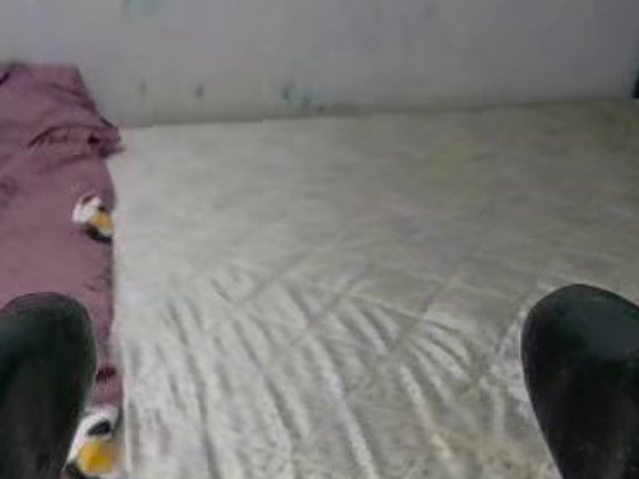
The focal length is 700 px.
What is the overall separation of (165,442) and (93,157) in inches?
25.70

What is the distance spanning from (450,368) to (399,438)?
0.416 feet

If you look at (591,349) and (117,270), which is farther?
(117,270)

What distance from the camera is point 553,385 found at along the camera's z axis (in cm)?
9.4

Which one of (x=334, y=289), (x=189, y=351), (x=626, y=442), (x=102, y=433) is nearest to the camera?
(x=626, y=442)

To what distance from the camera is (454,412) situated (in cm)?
66.6

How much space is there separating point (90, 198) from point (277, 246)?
0.944ft

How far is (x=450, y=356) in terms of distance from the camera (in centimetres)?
74.7

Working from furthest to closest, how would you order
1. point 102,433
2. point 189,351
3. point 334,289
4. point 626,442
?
point 334,289, point 189,351, point 102,433, point 626,442

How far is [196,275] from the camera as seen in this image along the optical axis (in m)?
0.87

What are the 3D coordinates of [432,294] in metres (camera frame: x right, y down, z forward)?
(0.135, 0.068, 0.857)

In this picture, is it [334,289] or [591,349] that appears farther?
[334,289]

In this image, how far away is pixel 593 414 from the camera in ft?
0.27

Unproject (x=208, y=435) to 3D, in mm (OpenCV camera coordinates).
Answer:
(-101, 178, 617)

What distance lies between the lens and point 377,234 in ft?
3.27

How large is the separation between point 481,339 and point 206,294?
0.32 m

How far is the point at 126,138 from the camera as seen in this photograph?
4.250 feet

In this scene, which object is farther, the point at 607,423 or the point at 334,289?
the point at 334,289

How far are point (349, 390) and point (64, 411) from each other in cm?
61.2

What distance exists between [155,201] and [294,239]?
0.783ft

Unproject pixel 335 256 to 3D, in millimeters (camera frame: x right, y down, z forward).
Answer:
(20, 25, 928)

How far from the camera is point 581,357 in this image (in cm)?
8.7

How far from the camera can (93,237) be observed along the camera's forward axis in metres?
0.92
